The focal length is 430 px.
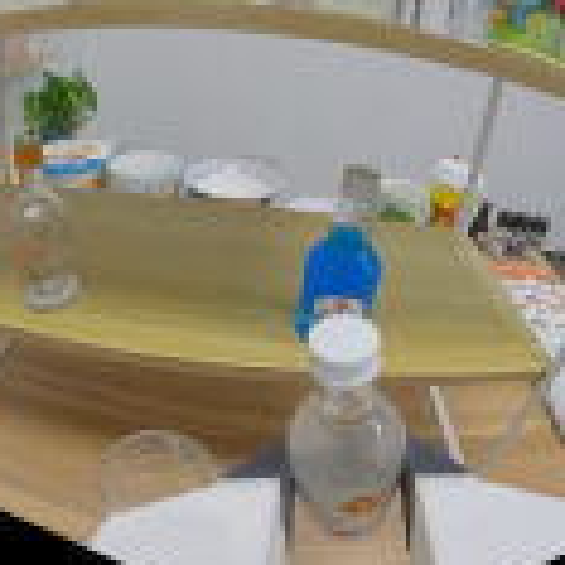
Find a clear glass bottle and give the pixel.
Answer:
(41, 243)

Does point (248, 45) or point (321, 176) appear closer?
point (248, 45)

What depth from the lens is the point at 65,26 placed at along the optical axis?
123mm

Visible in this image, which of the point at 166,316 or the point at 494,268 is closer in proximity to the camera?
the point at 166,316

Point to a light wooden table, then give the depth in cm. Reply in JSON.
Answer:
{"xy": [181, 398], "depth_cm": 38.4}

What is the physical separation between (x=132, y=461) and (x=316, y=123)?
6.340ft

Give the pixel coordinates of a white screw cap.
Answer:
[345,354]

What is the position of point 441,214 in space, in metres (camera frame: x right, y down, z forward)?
(0.258, -0.107, 0.647)

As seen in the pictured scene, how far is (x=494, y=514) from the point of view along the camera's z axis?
0.228 feet

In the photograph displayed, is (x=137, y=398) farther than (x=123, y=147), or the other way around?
(x=123, y=147)

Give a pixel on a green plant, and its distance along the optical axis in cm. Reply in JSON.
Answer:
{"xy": [60, 103], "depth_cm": 118.3}

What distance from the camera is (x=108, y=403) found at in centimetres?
36.5

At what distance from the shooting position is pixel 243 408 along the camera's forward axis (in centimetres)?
38.5

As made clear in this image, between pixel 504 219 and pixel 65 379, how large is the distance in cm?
69.2

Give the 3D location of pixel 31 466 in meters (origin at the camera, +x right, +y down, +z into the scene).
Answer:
(-0.220, 0.163, 0.288)

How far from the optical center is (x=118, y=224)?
326 millimetres

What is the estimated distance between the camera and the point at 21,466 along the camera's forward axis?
0.285 m

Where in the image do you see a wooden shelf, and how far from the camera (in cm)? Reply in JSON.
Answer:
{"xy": [253, 16], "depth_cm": 12.5}

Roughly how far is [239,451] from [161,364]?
163 mm

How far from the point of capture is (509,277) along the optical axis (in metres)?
0.632

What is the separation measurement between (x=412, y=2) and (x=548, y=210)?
1464 mm

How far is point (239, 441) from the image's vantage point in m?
0.353

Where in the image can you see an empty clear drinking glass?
[161,470]
